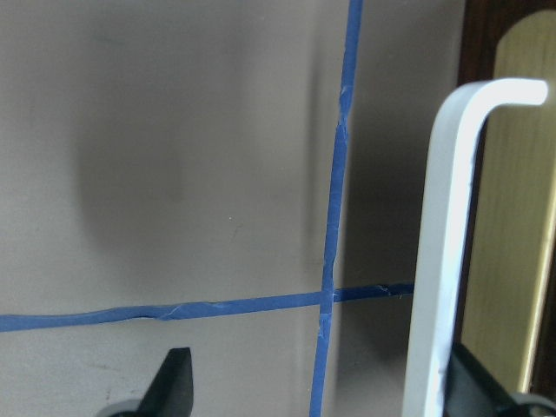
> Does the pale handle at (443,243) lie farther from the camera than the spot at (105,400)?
no
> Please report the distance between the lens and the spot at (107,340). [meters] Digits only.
0.247
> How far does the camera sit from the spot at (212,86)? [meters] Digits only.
0.241
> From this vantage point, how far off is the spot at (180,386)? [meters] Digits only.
0.130
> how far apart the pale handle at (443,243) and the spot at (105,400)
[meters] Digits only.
0.229
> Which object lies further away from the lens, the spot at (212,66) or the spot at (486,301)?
spot at (212,66)
